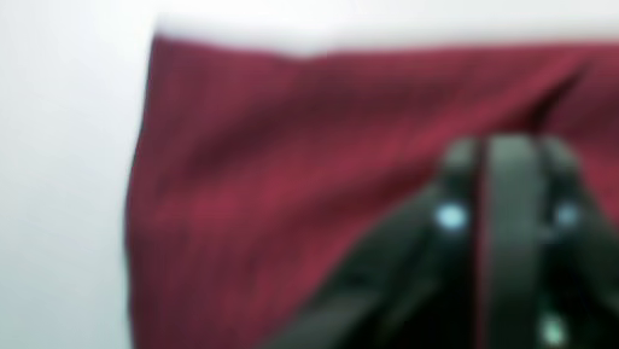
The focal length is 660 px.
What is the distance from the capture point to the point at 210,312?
184 millimetres

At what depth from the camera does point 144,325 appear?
18.4cm

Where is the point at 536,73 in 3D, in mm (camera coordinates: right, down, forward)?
(68, -31, 192)

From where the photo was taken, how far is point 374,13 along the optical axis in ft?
0.65

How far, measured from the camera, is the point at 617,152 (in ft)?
0.60

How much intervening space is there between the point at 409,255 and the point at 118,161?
119mm

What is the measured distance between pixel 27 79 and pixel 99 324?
6.8 cm

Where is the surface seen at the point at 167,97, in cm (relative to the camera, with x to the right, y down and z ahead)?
(-3.6, -2.1, 19.8)

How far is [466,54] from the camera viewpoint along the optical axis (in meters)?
0.20

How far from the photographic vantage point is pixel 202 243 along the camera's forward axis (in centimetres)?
18.9

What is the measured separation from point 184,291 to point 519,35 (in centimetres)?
12.0

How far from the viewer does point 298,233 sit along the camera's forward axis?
18.9cm

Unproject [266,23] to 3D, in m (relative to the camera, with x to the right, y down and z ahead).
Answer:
(-0.010, -0.042, 0.200)

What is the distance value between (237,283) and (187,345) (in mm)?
20

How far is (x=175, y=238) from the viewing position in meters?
0.19

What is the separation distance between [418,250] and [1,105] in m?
0.14

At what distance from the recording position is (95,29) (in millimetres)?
204
